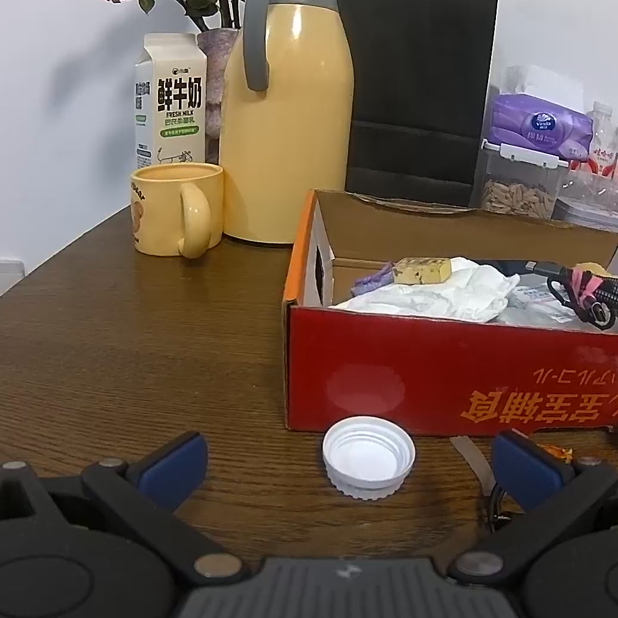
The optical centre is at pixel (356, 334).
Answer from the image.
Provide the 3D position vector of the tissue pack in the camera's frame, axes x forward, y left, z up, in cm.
(48.5, -23.8, 24.9)
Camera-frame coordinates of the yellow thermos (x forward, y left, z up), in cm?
(39.1, 5.8, 19.1)
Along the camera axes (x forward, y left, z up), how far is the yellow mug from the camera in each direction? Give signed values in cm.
(37.6, 15.6, 10.4)
